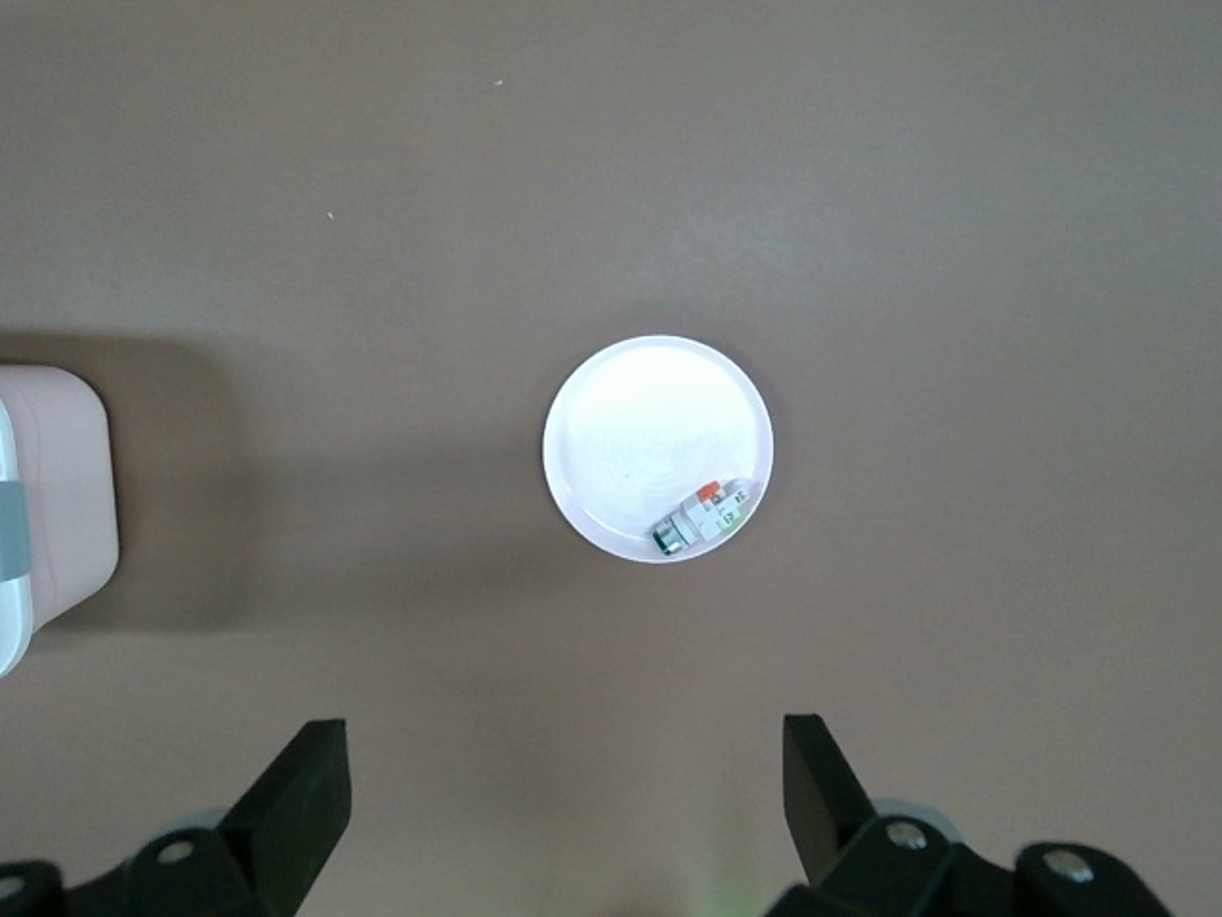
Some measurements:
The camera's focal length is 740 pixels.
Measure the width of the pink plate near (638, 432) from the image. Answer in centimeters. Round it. 19
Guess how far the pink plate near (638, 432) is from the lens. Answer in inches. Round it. 24
